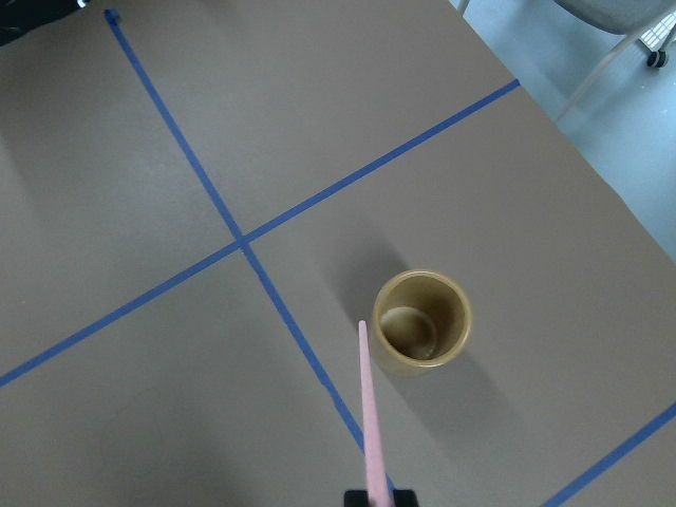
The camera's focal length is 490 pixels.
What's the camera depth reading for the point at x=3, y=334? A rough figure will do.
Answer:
roughly 52 centimetres
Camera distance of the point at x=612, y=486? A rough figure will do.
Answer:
roughly 46 centimetres
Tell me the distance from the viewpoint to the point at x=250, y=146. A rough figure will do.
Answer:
roughly 58 centimetres
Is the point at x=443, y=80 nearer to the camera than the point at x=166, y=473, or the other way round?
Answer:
the point at x=166, y=473
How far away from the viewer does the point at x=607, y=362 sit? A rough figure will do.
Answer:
roughly 50 centimetres
